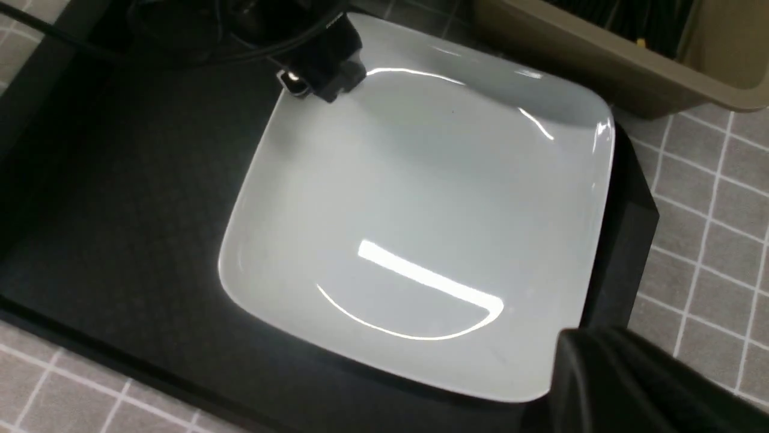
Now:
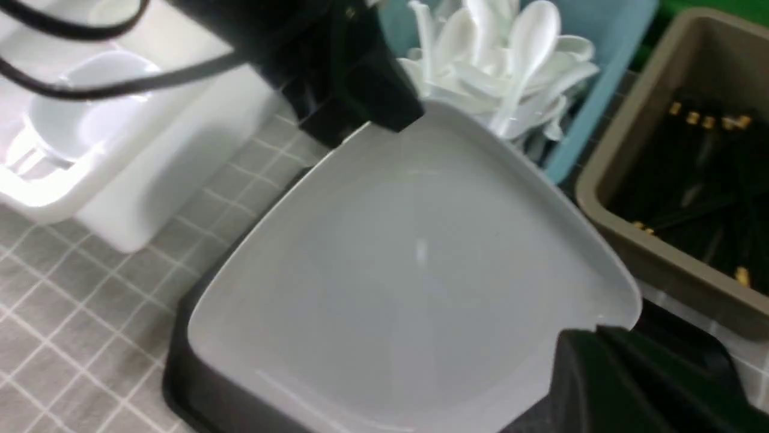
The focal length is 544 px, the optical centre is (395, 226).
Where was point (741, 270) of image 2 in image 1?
[640, 42]
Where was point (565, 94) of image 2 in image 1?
out of view
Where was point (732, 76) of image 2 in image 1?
out of view
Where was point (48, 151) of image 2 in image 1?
out of view
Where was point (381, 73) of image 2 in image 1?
moved
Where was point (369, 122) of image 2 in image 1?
moved
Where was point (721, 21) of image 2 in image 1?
out of view
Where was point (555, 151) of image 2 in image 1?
out of view
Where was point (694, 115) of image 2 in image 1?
out of view
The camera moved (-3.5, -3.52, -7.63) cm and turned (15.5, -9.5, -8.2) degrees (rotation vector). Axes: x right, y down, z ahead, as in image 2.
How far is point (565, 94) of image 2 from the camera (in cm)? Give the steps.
Same point in image 1: out of view, so can't triangulate
Depth ≈ 52.4 cm
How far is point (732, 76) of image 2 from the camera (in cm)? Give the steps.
Same point in image 1: out of view, so can't triangulate
Depth ≈ 57.1 cm
